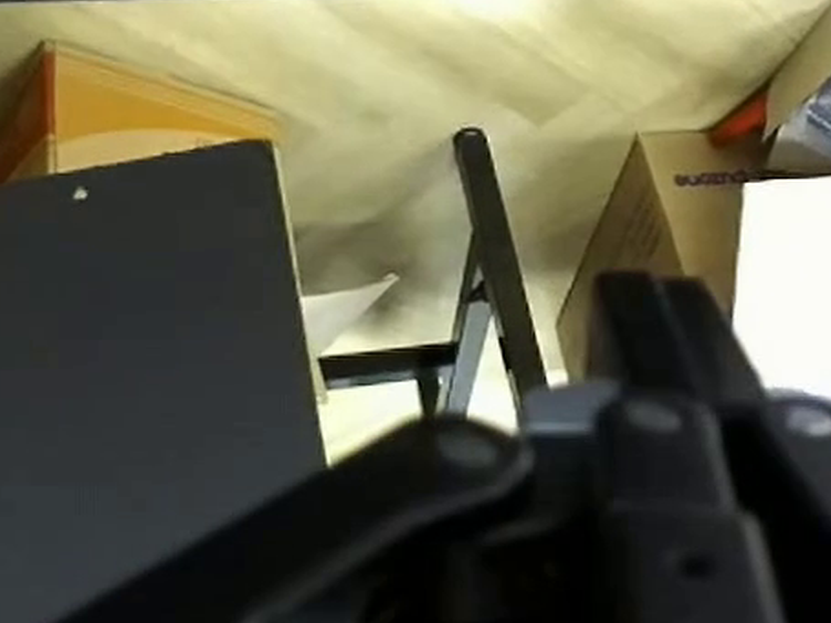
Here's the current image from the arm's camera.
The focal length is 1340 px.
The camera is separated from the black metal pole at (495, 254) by 170.6 cm.
